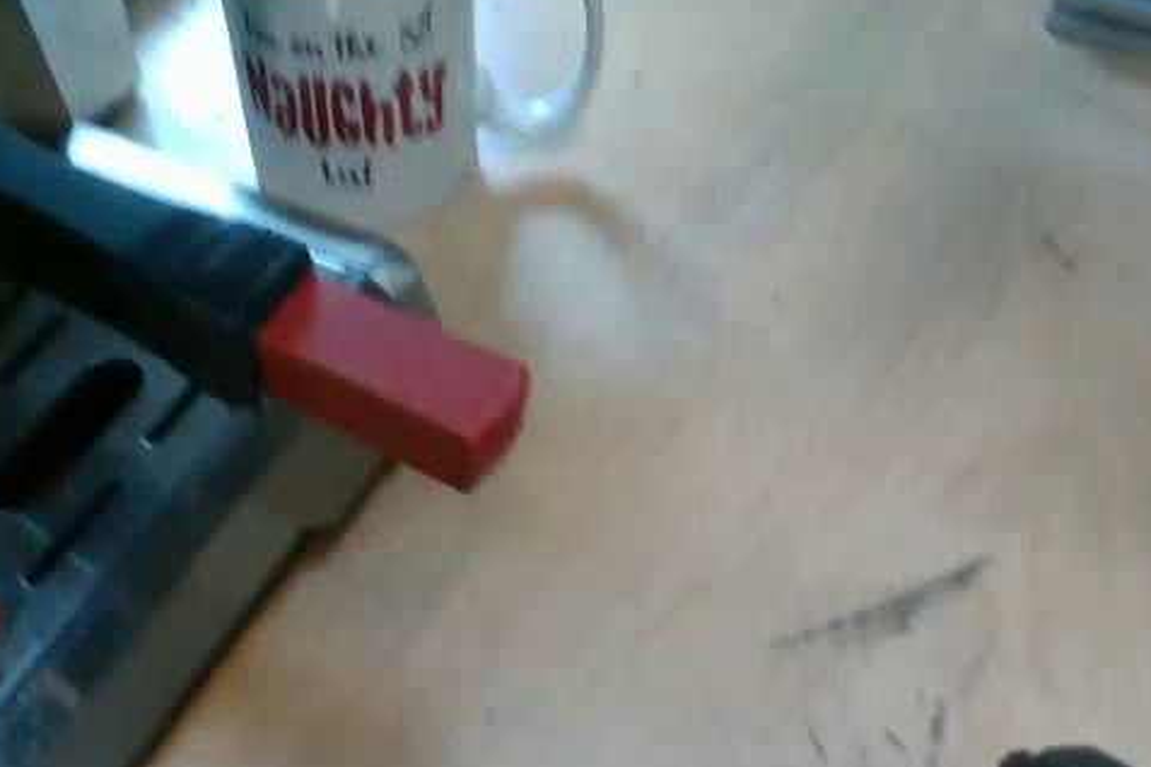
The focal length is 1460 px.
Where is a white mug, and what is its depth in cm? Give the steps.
Pixel: (363, 85)
Opposite edges: (240, 79), (592, 79)
Size in pixels = 592 − 240 = 352 px
True size ≈ 12.0 cm
Depth = focal length × true size ÷ size in pixels = 1460 × 12.0 ÷ 352 = 49.8 cm
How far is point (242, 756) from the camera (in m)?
0.384
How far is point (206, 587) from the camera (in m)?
0.366
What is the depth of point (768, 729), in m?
0.384
